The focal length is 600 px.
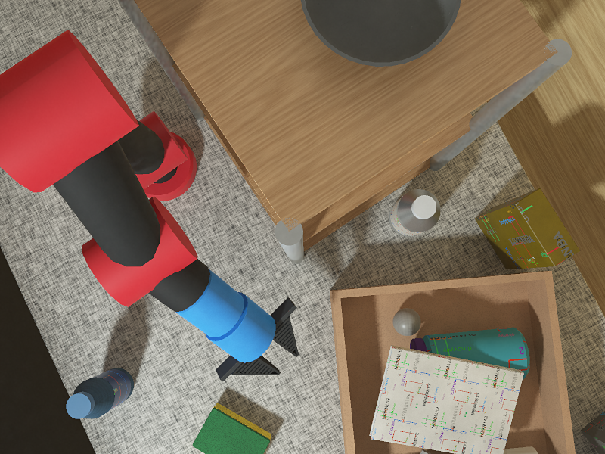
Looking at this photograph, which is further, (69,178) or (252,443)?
(252,443)

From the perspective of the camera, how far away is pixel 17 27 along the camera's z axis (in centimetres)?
92.9

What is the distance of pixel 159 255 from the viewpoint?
1.882ft

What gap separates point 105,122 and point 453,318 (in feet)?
2.075

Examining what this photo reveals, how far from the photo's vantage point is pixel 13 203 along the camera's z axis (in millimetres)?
903

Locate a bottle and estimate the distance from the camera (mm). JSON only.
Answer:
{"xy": [414, 213], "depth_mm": 777}

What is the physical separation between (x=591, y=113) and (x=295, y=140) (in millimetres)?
599

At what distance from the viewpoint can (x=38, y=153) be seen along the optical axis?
0.389m

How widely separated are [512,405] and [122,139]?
1.992ft

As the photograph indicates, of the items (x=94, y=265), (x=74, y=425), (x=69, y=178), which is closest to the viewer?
(x=69, y=178)

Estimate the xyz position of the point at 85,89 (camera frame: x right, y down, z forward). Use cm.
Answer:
(-13.8, -8.7, 38.3)

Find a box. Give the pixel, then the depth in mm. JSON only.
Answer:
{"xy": [527, 232], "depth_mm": 739}

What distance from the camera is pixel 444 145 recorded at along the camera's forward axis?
679 mm

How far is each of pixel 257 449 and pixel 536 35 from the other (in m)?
0.633

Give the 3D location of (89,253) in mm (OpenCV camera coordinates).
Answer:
(-203, 25, 575)

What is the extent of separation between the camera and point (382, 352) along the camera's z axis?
87.8 centimetres

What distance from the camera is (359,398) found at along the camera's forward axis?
87.2 cm

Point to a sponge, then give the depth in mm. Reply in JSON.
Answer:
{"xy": [231, 434], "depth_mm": 834}

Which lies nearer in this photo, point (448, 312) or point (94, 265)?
point (94, 265)

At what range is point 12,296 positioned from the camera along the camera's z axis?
3.989ft
